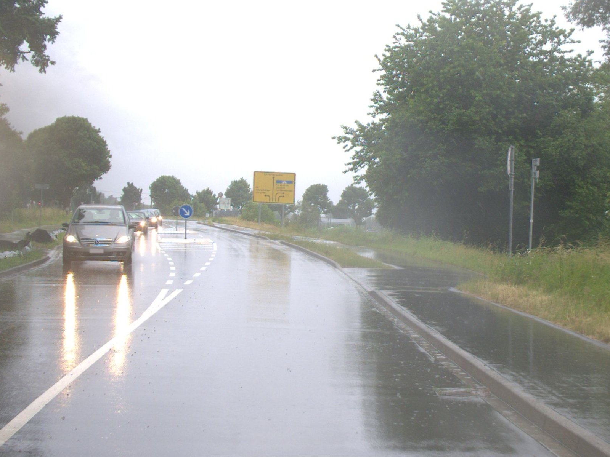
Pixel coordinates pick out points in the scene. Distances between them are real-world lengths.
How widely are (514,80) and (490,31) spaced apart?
5338mm

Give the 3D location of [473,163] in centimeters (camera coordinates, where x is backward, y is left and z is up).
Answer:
(-6436, -830, 317)

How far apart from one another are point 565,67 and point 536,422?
58.7 meters

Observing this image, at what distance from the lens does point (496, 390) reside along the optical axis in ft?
38.8

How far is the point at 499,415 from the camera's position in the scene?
10.8 metres

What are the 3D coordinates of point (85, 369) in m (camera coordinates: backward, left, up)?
(-12.03, 2.02, -1.30)

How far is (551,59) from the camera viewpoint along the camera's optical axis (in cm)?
6822

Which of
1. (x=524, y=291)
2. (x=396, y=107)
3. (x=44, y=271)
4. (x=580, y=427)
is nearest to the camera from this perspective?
(x=580, y=427)

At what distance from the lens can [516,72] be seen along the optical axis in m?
64.8

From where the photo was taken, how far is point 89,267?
112 feet

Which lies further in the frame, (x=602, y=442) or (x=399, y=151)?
(x=399, y=151)

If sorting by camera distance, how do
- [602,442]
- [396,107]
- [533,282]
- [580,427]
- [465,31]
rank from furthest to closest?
[396,107]
[465,31]
[533,282]
[580,427]
[602,442]

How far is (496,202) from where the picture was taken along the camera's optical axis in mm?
68963

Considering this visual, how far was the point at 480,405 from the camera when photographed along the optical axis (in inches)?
440

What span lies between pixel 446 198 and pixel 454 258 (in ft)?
97.3

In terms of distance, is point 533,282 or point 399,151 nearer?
point 533,282

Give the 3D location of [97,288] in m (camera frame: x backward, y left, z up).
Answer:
(-34.18, 5.43, -1.57)

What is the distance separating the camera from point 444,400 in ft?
37.3

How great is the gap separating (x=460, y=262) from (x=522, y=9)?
28.7m

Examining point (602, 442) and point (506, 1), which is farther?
point (506, 1)

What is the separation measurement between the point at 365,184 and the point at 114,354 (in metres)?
53.5

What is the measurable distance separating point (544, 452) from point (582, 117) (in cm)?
5781

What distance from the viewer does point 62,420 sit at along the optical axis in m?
9.37
